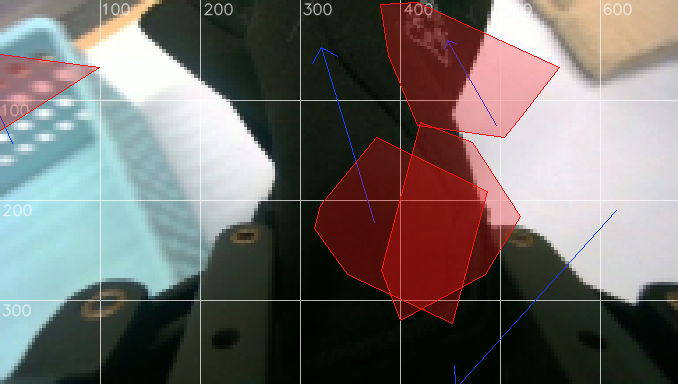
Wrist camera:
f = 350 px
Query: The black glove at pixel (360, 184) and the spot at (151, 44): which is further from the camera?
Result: The spot at (151, 44)
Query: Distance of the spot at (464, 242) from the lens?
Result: ~0.075 m
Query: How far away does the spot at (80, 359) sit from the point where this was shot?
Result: ~0.047 m
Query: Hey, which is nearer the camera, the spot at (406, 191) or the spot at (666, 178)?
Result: The spot at (406, 191)
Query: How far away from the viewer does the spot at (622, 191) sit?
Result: ~0.213 m
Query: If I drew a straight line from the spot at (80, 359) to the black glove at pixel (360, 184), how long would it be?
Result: ~0.056 m
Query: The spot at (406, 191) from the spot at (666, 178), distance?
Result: ~0.232 m
